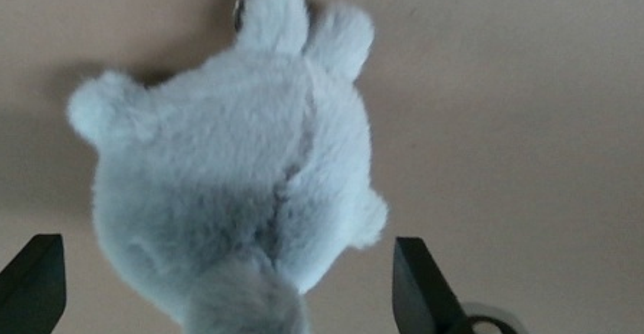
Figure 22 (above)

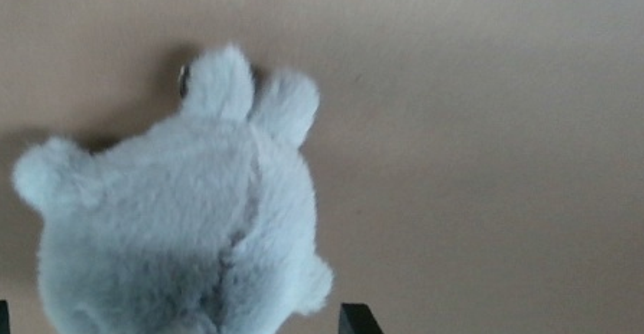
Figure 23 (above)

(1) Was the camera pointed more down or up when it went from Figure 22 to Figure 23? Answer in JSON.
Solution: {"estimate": "up"}
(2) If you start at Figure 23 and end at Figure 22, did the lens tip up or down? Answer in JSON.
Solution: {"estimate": "down"}
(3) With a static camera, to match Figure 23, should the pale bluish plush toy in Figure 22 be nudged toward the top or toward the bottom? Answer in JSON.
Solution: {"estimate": "toward the bottom"}
